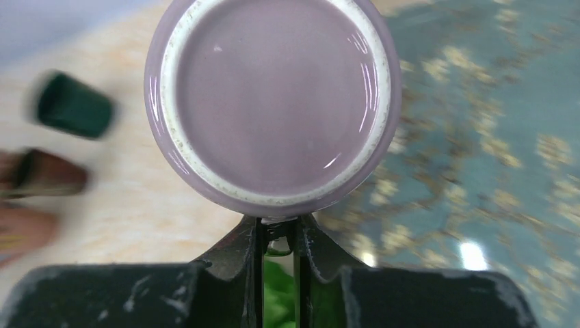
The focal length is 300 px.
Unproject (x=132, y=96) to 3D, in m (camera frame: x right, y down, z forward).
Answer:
(-0.262, -0.116, 0.487)

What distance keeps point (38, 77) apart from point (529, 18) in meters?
0.828

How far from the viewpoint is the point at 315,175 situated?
9.4 cm

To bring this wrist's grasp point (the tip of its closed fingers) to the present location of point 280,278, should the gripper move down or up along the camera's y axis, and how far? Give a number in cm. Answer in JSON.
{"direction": "down", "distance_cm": 9.3}

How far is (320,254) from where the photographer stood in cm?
8.1

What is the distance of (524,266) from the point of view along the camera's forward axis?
0.245 m

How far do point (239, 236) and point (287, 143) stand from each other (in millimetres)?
34

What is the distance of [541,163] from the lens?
10.24 inches

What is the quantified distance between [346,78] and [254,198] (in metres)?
0.047

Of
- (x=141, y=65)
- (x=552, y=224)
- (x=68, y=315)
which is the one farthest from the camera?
(x=141, y=65)

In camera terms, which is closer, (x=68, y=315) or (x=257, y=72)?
(x=68, y=315)

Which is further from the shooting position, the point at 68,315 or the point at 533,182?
the point at 533,182

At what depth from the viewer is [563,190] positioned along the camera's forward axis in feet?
0.818

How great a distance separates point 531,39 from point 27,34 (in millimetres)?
873

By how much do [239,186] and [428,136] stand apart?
0.862 ft

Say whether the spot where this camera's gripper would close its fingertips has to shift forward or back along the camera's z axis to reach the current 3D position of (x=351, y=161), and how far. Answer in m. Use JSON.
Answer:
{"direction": "back", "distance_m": 0.055}

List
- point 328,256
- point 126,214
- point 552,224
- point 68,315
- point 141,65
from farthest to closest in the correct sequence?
point 141,65 > point 126,214 > point 552,224 > point 328,256 > point 68,315

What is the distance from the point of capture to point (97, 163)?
0.474m

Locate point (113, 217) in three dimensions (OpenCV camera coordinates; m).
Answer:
(-0.260, 0.076, 0.431)

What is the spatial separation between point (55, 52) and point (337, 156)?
0.759m

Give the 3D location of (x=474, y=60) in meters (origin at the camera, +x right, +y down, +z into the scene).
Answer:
(0.191, -0.110, 0.304)

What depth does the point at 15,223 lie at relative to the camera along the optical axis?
0.412 m

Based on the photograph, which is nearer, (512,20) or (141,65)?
(512,20)

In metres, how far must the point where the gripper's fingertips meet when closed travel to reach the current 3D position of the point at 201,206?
0.260

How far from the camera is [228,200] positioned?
0.307ft

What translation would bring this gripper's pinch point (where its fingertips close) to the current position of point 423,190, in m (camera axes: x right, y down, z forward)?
(0.134, 0.003, 0.139)

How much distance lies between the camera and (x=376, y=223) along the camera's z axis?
0.296m
